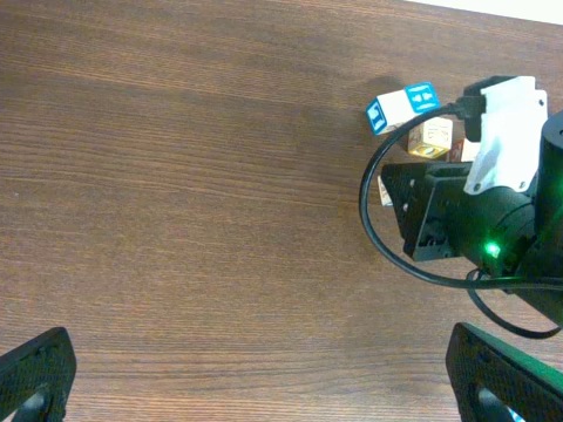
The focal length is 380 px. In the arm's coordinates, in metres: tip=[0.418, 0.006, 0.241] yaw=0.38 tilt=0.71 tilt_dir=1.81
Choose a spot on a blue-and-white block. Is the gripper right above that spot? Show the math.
Blue-and-white block: at (397, 106)
Going straight down, the gripper lands at: (227, 317)
Offset right in the image ~ 0.158 m
Offset up in the image ~ 0.202 m
Image right, in the arm's axes = (cos(yaw), sin(yaw)) = (cos(0.38), sin(0.38)) = (0.929, 0.371)
Image up, in the arm's axes = (-sin(yaw), cos(yaw)) = (-0.371, 0.929)
Move = offset right * image right + offset up * image up = 0.158 * (0.929, 0.371) + 0.202 * (-0.371, 0.929) = (0.072, 0.246) m
Goal = tip + move = (0.418, 0.006) + (0.072, 0.246) = (0.490, 0.252) m
Distance to move = sqrt(0.072**2 + 0.246**2) = 0.256 m
Lined up (within 0.02 m)? 0.256 >= 0.02, so no
